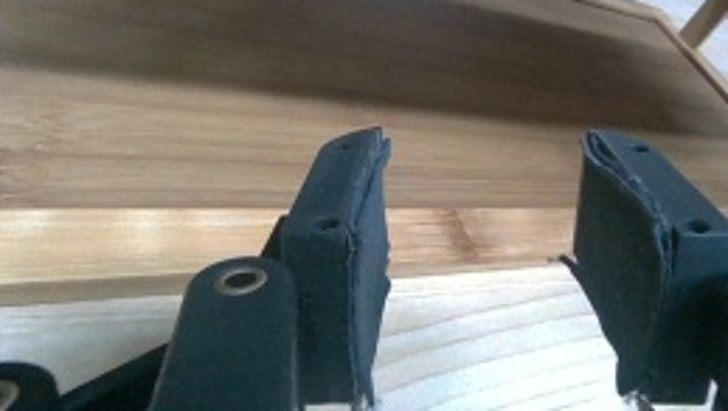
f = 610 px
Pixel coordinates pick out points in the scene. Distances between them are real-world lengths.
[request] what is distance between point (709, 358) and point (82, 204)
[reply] 5.8 in
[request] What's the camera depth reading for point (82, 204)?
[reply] 6.5 in
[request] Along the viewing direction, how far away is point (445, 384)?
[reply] 6.7 in
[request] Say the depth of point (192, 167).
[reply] 7.3 in
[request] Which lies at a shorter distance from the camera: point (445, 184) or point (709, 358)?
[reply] point (709, 358)
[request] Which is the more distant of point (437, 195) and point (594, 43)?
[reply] point (594, 43)
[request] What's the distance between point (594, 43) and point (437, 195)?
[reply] 8.7 in
